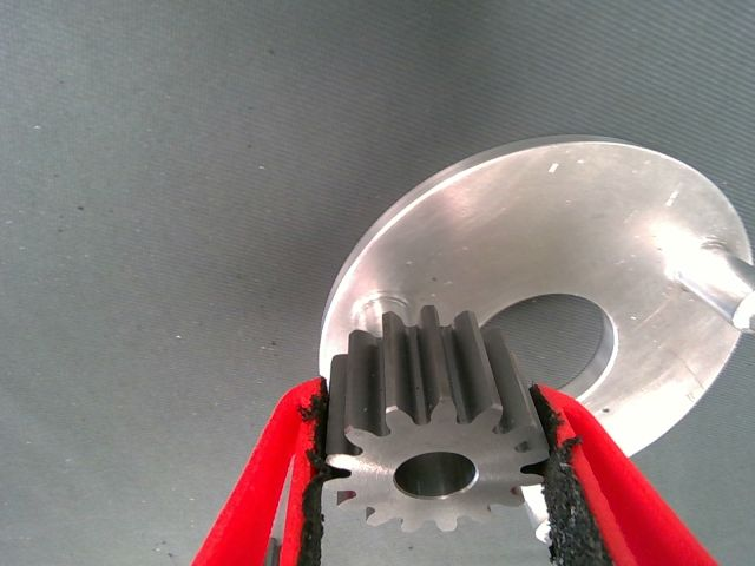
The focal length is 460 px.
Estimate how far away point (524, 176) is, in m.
0.11
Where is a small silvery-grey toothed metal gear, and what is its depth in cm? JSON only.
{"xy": [437, 430], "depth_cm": 7.8}
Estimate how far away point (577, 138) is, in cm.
11.4
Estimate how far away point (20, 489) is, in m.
0.16
